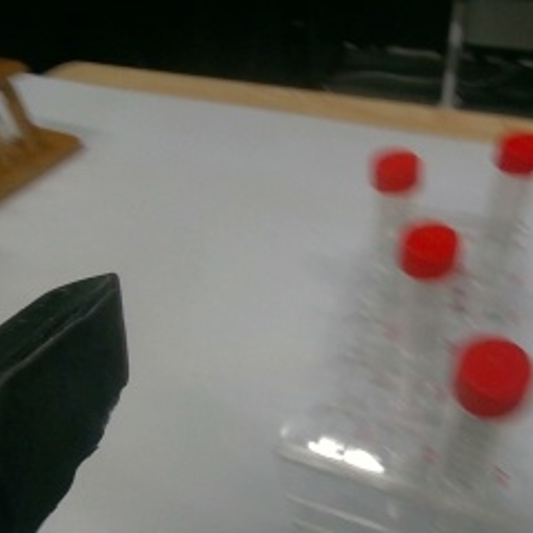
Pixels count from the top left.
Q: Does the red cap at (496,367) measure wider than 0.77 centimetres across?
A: yes
